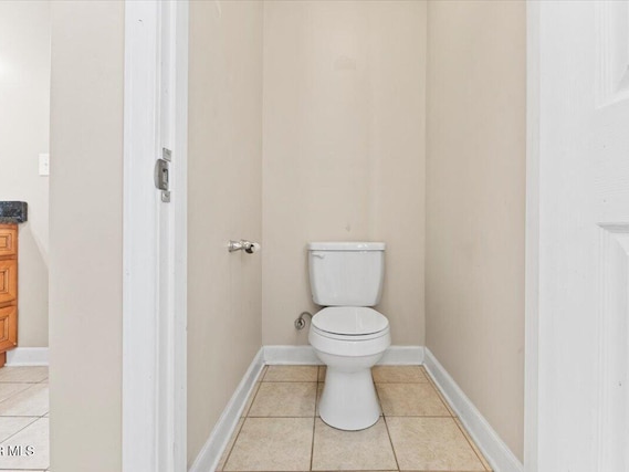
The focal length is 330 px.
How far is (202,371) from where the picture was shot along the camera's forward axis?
1.01 m

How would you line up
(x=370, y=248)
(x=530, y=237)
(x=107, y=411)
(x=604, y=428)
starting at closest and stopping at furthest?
(x=604, y=428) < (x=107, y=411) < (x=530, y=237) < (x=370, y=248)

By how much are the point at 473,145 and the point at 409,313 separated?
3.47 ft

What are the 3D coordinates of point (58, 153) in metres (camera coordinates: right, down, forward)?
(-0.50, -0.16, 0.68)

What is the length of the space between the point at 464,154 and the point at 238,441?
56.3 inches

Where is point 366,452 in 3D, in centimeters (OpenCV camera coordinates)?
(18, 76, 116)

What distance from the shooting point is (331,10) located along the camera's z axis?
1939 millimetres

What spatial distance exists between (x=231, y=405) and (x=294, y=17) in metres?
2.06

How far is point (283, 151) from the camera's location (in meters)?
1.98

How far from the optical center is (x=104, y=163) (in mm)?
664

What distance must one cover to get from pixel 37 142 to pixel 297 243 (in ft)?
5.35

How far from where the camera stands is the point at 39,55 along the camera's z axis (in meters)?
2.01

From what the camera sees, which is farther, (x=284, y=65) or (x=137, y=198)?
(x=284, y=65)

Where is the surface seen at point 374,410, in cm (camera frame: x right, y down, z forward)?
(25, 71, 134)

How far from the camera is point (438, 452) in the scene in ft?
3.76

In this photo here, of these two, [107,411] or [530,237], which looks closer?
[107,411]

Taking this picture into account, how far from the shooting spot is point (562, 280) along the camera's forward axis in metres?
0.59

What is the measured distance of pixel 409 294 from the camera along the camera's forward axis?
1.95 metres

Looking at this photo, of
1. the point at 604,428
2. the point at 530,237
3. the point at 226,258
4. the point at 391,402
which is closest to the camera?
the point at 604,428

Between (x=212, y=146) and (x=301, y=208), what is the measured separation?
91cm

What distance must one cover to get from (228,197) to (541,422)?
1149 millimetres

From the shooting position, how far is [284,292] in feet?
6.48

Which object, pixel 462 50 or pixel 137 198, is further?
pixel 462 50
